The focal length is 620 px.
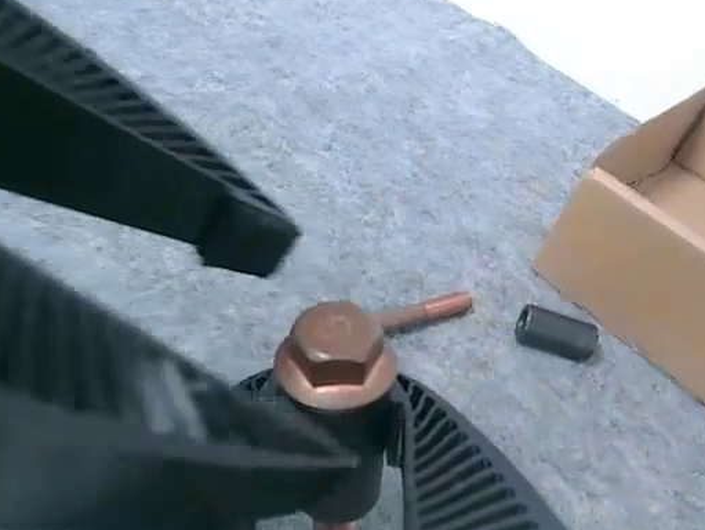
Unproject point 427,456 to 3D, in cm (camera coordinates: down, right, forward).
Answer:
(3.1, 1.2, 10.0)

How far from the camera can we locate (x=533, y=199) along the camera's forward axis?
37.1 centimetres

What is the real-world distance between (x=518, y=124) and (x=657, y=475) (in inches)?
9.80

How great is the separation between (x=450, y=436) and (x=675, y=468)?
8.23 inches

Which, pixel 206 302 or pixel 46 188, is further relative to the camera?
pixel 206 302

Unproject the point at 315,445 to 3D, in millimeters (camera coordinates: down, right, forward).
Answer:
(26, -5, 88)

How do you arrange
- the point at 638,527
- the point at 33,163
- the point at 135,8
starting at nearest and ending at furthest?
the point at 33,163 → the point at 638,527 → the point at 135,8

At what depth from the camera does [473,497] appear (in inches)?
3.56

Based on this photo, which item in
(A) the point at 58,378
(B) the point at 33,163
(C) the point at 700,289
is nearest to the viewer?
(A) the point at 58,378

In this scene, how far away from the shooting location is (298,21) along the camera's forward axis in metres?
0.459

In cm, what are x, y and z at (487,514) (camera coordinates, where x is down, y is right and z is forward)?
(3.5, 1.9, 8.7)

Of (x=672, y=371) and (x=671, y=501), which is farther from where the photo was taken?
(x=672, y=371)

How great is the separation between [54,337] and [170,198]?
0.042m

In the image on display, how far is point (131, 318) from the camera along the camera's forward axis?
0.262m

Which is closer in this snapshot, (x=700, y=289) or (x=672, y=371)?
(x=700, y=289)

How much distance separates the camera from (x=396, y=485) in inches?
9.18

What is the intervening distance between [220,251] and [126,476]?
0.051 metres

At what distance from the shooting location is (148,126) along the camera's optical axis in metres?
0.101

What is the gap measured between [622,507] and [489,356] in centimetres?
8.1

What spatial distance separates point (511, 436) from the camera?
257 mm

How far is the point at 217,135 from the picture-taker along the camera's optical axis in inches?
13.74

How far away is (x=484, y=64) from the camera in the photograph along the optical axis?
0.472 m

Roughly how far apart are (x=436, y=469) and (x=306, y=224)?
23.1 cm
